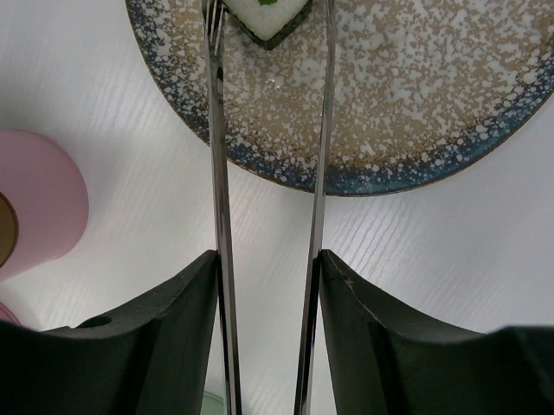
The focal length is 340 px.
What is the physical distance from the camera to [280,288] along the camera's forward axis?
253 millimetres

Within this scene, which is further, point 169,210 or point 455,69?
point 169,210

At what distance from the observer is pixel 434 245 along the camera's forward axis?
234 millimetres

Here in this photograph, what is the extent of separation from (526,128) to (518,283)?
0.10 m

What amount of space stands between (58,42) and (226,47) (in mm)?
124

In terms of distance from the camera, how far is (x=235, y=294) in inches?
10.21

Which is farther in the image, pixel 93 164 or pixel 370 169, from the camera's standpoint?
pixel 93 164

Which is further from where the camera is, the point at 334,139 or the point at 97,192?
the point at 97,192

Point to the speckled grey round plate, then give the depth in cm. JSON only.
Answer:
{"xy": [415, 104], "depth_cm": 21.1}

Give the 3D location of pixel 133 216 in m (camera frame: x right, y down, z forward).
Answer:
(-0.109, 0.005, 0.256)

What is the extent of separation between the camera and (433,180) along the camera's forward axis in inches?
8.14

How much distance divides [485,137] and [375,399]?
0.616 ft

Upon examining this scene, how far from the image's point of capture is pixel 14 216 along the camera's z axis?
0.632 ft

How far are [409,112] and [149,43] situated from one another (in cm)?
17.0

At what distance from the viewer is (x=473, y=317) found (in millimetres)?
241

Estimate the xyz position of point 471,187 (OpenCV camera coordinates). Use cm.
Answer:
(12.9, -1.5, 22.3)

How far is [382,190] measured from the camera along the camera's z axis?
8.35 inches

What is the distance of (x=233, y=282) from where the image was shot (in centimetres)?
25.4
